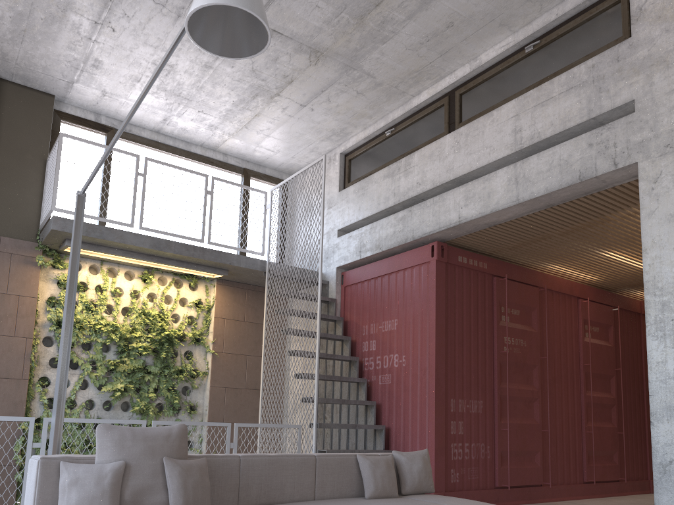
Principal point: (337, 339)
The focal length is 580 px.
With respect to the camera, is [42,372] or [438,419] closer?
[438,419]

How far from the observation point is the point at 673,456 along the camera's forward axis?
170 inches

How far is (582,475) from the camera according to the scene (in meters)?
8.07

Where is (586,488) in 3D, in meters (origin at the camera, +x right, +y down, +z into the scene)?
(3.48, 2.08, 8.05)

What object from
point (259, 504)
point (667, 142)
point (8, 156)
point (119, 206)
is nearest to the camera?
point (259, 504)

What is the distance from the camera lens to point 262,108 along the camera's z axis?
7611 millimetres

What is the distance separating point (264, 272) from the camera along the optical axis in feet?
26.2

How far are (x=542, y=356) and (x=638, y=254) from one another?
175cm

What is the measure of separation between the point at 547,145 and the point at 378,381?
3.36 m

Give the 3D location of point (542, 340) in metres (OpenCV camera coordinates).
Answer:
(2.80, 0.01, 7.86)

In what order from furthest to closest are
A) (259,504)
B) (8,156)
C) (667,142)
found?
(8,156) > (667,142) > (259,504)

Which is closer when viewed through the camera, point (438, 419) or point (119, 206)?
point (438, 419)

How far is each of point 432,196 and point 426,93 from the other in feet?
4.21

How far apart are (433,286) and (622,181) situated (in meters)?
2.28

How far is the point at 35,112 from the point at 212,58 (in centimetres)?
251

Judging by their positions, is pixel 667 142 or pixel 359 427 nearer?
pixel 667 142

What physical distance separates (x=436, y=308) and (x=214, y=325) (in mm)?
3361

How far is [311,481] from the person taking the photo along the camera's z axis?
4.24m

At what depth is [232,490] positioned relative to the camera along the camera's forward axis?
387 cm

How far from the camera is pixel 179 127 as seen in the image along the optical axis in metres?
8.17

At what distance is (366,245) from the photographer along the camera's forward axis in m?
7.74

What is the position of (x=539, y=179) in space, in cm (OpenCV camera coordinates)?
(195, -155, 557)

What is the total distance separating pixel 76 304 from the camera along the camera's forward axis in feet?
24.7
